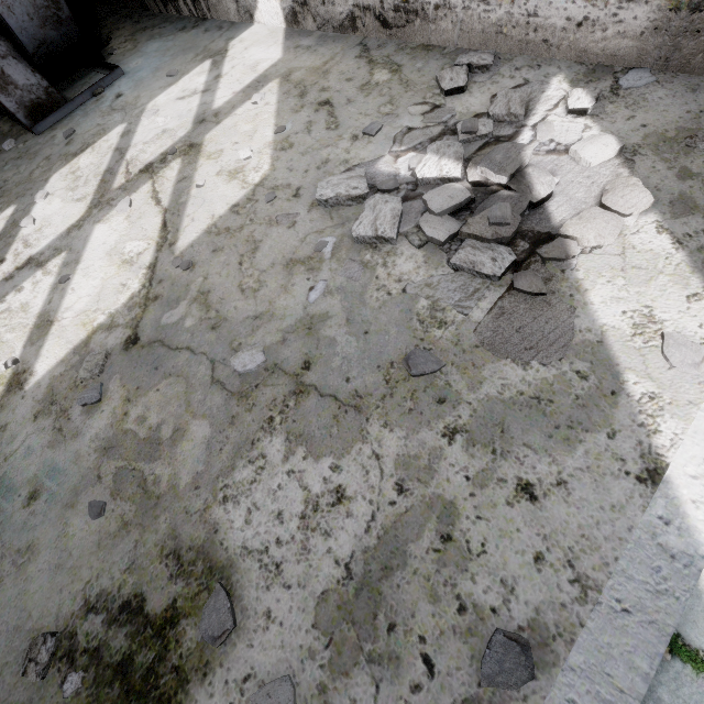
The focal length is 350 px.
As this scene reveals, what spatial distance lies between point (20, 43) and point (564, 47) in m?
5.46

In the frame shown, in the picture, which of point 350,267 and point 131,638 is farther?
point 350,267

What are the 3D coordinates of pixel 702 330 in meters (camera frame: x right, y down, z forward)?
(1.53, -0.09, 1.54)

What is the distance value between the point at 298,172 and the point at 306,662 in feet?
9.65

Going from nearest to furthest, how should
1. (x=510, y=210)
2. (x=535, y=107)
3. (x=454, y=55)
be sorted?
1. (x=510, y=210)
2. (x=535, y=107)
3. (x=454, y=55)

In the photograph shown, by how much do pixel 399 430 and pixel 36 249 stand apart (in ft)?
11.6

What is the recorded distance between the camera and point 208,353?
2102 mm

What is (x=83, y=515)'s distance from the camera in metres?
1.79

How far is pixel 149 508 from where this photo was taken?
1730mm

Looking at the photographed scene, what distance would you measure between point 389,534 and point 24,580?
70.7 inches

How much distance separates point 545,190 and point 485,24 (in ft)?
6.14

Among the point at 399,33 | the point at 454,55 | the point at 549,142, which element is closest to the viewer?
the point at 549,142

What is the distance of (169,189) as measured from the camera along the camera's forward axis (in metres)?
3.04

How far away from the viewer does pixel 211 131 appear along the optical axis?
3354 millimetres

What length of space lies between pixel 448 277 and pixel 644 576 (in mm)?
1478

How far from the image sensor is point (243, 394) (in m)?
1.91

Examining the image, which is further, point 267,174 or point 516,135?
point 267,174

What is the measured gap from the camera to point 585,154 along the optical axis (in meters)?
2.07

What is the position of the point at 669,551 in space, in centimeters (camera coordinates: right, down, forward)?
(111, 70, 123)

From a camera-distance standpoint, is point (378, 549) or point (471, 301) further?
point (471, 301)

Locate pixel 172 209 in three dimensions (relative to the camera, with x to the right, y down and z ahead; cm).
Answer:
(-148, -117, 289)

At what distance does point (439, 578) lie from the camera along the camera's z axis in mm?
1339

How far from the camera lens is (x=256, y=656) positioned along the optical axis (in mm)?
1354
